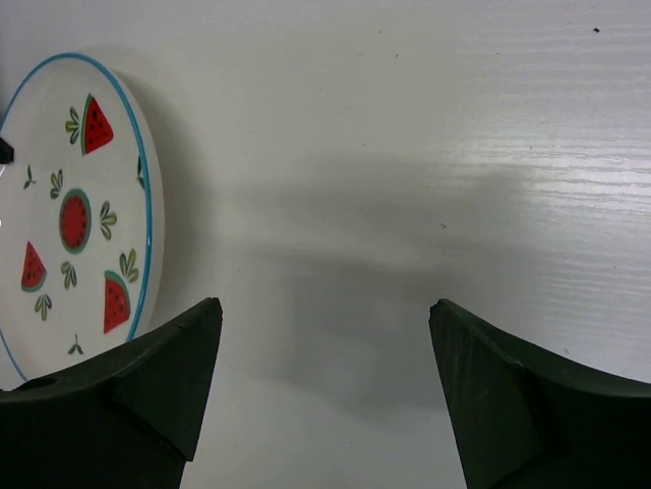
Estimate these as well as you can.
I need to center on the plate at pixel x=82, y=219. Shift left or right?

left

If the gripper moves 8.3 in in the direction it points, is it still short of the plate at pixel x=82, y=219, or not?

No.

